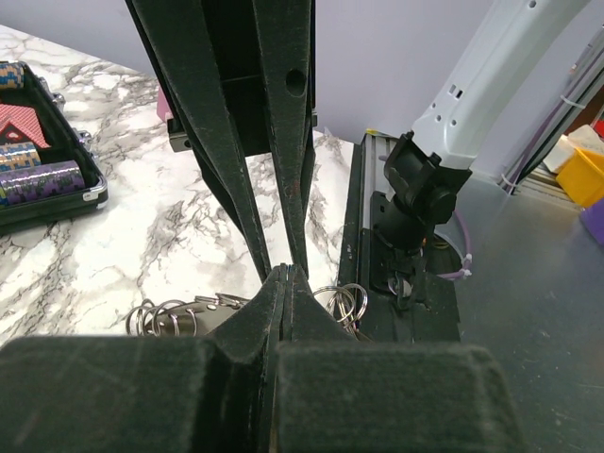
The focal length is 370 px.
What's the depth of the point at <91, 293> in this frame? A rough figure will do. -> About 33 cm.
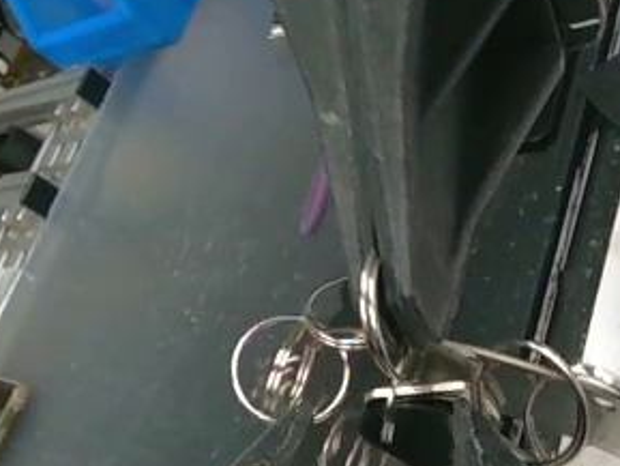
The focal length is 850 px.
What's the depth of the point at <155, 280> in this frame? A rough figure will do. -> About 60 cm.
